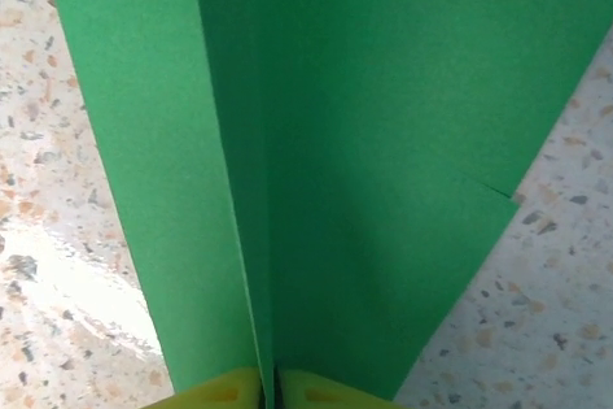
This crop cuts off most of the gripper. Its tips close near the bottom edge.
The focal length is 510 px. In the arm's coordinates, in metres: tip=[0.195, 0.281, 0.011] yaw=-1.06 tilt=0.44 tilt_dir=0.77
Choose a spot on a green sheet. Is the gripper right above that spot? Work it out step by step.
Green sheet: at (366, 83)
Spot straight below the gripper: (273, 387)
Offset right in the image ≈ 0.017 m
Offset up in the image ≈ 0.056 m
Image right, in the arm's axes = (cos(yaw), sin(yaw)) = (cos(-1.06), sin(-1.06)) = (0.489, -0.872)
Image up, in the arm's axes = (-sin(yaw), cos(yaw)) = (0.872, 0.489)
Move = offset right × image right + offset up × image up = 0.017 × (0.489, -0.872) + 0.056 × (0.872, 0.489) = (0.057, 0.013) m
Goal = tip + move = (0.195, 0.281) + (0.057, 0.013) = (0.252, 0.294) m
Distance to move = √(0.057² + 0.013²) = 0.058 m
Lined up (within 0.02 m)? 0.058 ≥ 0.02, so no
